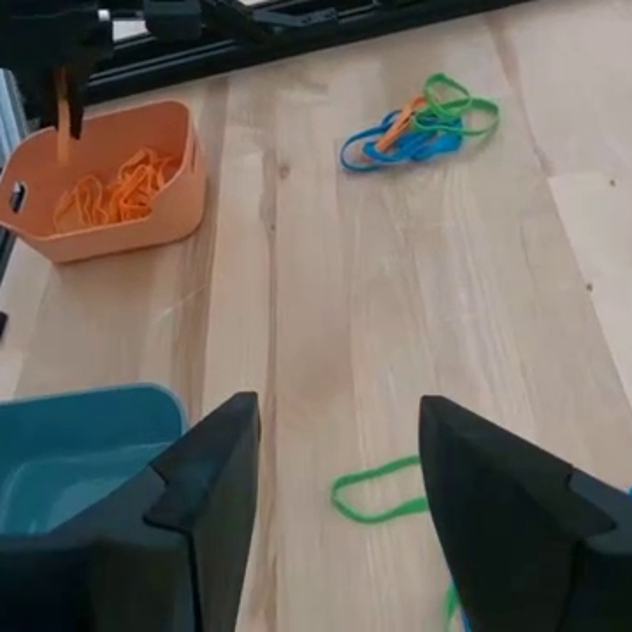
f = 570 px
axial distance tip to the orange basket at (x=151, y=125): 37.8 cm
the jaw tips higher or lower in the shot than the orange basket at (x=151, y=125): lower
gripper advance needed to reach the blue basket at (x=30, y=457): 19.9 cm
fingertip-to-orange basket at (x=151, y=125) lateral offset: 11.9 cm to the left
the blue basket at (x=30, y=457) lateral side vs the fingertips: left
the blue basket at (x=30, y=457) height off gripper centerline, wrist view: 14.5 cm down
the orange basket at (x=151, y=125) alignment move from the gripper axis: 11.9 cm to the left, 4.2 cm up
